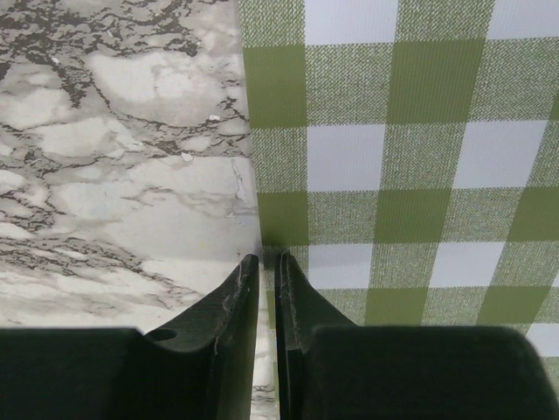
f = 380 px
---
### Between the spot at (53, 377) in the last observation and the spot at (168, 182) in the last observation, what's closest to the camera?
The spot at (53, 377) in the last observation

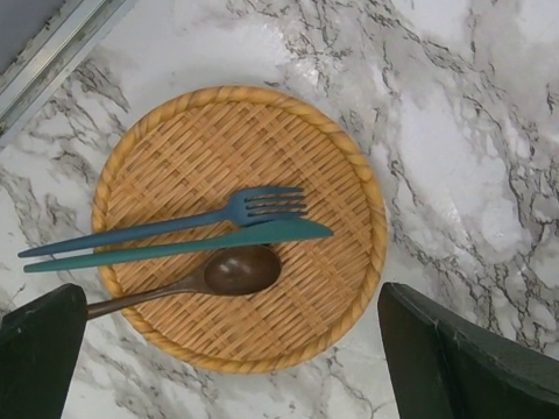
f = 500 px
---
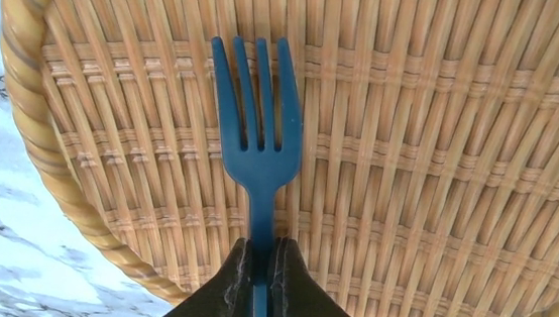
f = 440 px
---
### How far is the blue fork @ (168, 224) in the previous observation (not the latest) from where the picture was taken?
299 mm

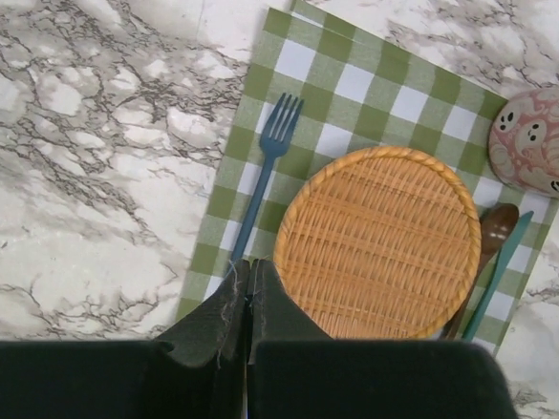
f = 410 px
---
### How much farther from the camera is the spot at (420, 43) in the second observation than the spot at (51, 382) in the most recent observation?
264 mm

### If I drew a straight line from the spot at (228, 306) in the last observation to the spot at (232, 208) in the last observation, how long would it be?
232 mm

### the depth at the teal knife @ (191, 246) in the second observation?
301 mm

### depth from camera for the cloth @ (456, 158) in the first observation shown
124 mm

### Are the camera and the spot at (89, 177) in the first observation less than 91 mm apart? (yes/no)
No

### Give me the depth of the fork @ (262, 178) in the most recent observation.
321 mm

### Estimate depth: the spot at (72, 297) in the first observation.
173 mm

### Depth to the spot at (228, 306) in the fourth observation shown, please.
98 mm

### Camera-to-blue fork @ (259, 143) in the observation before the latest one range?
121 mm

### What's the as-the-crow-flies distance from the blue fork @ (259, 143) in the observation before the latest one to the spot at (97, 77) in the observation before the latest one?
44 mm

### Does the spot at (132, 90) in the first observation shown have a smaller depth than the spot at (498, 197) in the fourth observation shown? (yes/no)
Yes

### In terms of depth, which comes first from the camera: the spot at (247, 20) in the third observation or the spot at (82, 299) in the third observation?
The spot at (247, 20) in the third observation

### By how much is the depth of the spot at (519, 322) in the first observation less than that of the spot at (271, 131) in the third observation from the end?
128 mm

